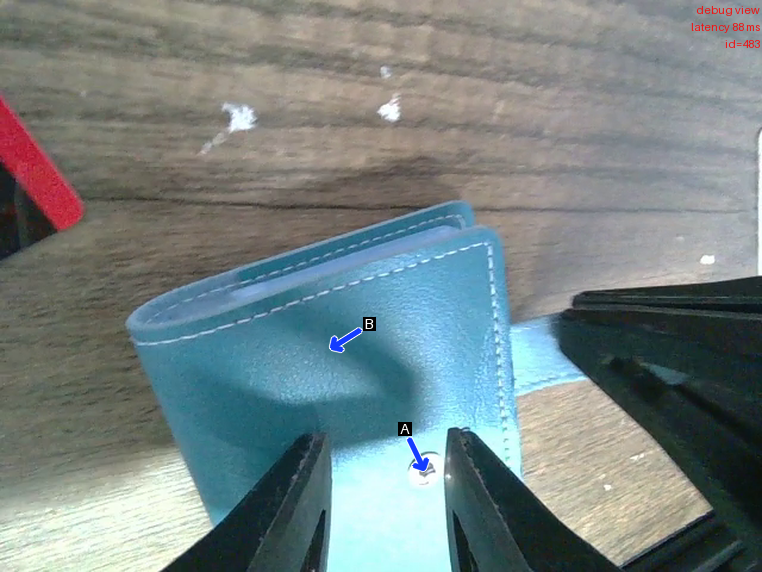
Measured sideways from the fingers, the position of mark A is 0.008 m right.
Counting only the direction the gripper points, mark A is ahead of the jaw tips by 0.008 m.
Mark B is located 0.027 m from the end effector's fingertips.
